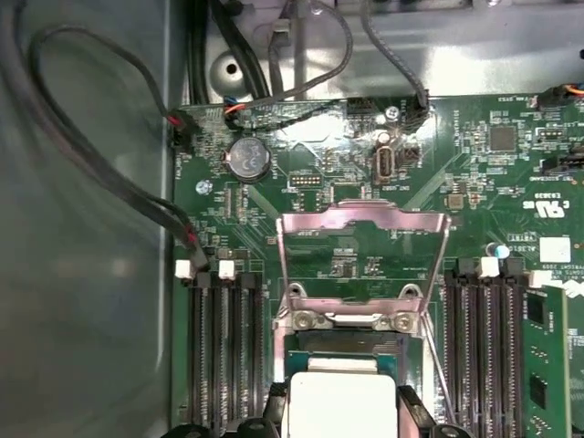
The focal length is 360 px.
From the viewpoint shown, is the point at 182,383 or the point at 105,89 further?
the point at 182,383

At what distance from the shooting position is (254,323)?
17.7 cm

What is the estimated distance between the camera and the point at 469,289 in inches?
6.53

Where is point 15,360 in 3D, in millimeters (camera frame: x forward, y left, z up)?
(95, 73, -37)

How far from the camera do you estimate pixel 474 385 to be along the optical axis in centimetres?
16.5

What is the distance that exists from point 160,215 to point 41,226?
0.118 feet

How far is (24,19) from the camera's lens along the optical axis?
0.309ft

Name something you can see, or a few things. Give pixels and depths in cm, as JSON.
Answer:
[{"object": "coin battery", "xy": [248, 158], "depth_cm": 17.8}, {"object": "cpu cover", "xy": [364, 213], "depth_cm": 12.8}]

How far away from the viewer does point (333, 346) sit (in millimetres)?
170

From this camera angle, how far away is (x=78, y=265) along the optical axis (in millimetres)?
119

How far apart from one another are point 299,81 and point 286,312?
123 millimetres

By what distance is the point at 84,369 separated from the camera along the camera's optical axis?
122mm

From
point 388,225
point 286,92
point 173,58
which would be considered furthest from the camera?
point 173,58

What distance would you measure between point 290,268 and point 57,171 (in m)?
0.11

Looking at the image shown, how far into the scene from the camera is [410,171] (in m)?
0.18

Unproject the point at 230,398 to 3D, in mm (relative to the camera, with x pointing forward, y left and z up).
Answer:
(177, 30, -86)

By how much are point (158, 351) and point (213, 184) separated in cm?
8.6

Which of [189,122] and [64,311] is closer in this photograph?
[64,311]
